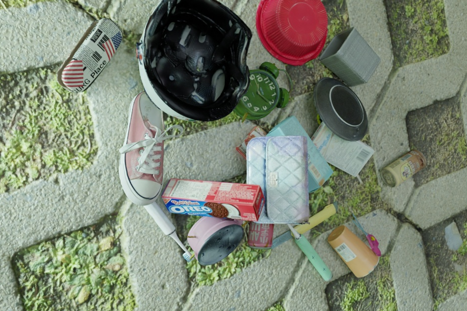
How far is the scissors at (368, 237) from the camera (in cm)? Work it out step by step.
Opposite edges: (352, 213), (380, 256)
True span across the view ≈ 13.0 cm
Apparent span = √((380 − 352)² + (256 − 213)²) = 51 px
Focal length ≈ 450 px
Distance = focal length × true span / apparent span = 450 × 13.0 / 51 = 114.7 cm
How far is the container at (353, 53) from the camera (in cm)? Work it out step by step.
Opposite edges: (331, 40), (372, 75)
True span across the view ≈ 13.2 cm
Apparent span = √((372 − 331)² + (75 − 40)²) = 54 px
Distance = focal length × true span / apparent span = 450 × 13.2 / 54 = 110.0 cm
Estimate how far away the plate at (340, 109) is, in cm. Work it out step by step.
Opposite edges: (316, 83), (365, 135)
True span across the view ≈ 17.2 cm
Apparent span = √((365 − 316)² + (135 − 83)²) = 71 px
Distance = focal length × true span / apparent span = 450 × 17.2 / 71 = 109.0 cm
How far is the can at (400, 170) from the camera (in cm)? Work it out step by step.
Opposite edges: (383, 181), (423, 155)
True span across the view ≈ 12.8 cm
Apparent span = √((423 − 383)² + (181 − 155)²) = 48 px
Distance = focal length × true span / apparent span = 450 × 12.8 / 48 = 120.0 cm
